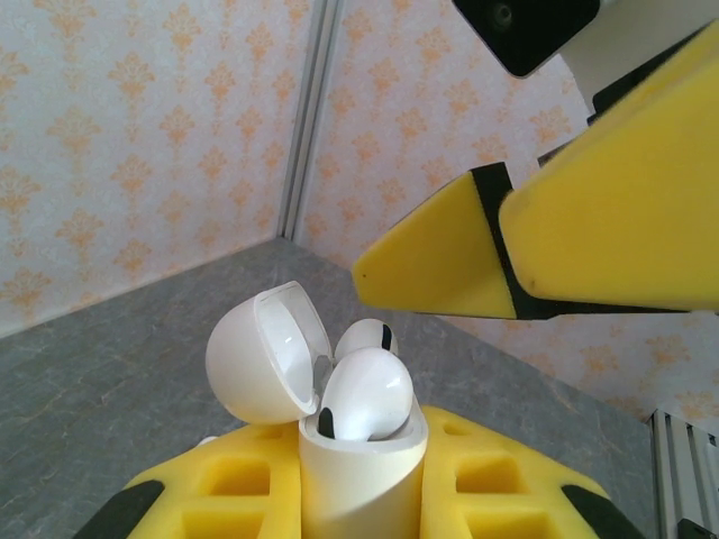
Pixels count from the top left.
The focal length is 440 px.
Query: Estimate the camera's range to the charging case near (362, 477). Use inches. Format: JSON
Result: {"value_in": 2.5}
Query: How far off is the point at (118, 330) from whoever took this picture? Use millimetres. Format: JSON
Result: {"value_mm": 553}
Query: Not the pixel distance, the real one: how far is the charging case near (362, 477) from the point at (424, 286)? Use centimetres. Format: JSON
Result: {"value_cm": 9.5}
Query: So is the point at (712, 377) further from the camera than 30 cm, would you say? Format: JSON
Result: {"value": true}
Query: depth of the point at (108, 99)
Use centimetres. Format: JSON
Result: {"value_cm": 51.9}
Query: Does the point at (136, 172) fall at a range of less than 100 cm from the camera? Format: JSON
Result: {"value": true}
